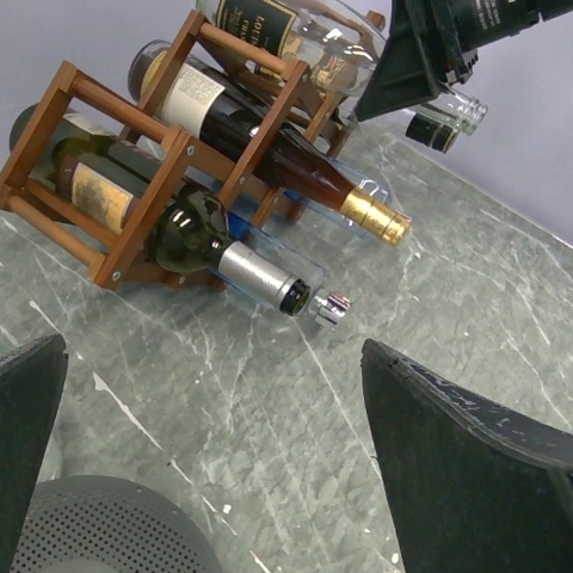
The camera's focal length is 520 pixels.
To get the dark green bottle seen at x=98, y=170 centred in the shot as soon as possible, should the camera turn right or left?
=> left
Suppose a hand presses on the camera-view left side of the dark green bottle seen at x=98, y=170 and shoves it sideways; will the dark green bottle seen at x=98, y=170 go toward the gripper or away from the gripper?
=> toward the gripper
